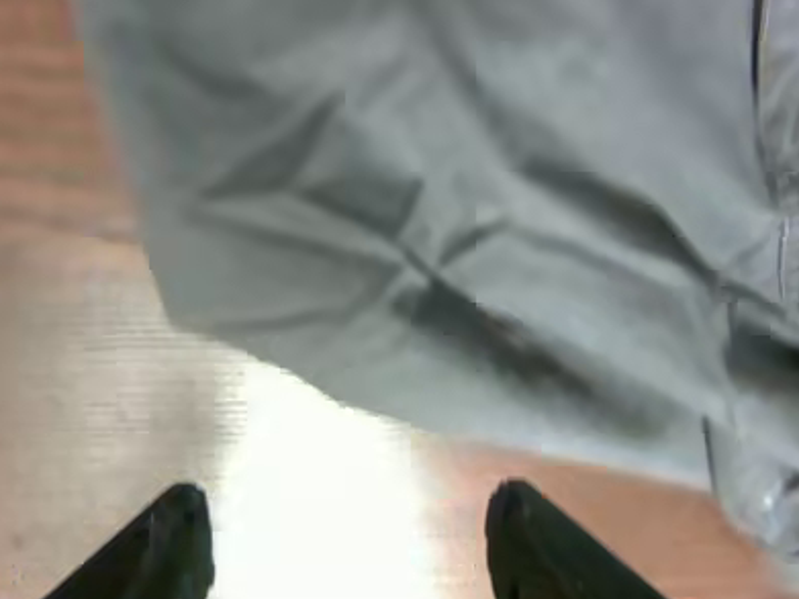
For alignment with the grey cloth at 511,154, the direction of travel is right.
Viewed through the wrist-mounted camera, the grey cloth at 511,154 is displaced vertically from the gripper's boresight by 0.9 centimeters up.
